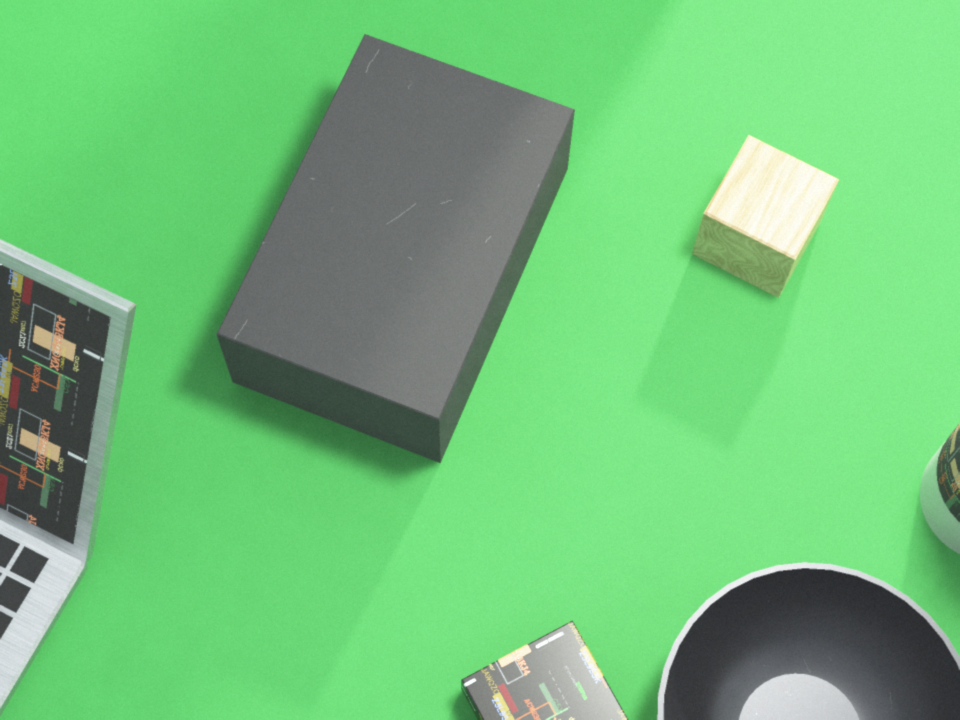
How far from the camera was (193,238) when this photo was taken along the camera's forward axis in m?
1.108

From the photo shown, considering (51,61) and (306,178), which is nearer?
(306,178)

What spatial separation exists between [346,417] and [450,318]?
9.3cm

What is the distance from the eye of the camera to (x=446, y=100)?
105.5cm

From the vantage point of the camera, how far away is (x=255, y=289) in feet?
3.317

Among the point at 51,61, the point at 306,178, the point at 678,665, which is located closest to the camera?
the point at 678,665

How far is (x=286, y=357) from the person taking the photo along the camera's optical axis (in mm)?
996

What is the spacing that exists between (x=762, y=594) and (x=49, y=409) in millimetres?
399

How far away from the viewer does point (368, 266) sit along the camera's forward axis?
101.7cm

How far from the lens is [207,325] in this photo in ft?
3.566

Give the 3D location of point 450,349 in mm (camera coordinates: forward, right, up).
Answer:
(999, -16, 6)

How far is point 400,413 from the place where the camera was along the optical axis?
100.1cm

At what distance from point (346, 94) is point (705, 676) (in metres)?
0.391

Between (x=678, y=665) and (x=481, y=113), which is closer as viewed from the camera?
(x=678, y=665)

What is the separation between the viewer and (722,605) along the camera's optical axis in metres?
0.980

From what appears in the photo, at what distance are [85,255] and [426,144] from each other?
0.226m

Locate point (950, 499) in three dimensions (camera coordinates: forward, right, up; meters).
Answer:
(1.000, 0.260, -0.077)

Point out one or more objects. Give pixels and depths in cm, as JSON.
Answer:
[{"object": "cube", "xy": [763, 216], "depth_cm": 105.1}]
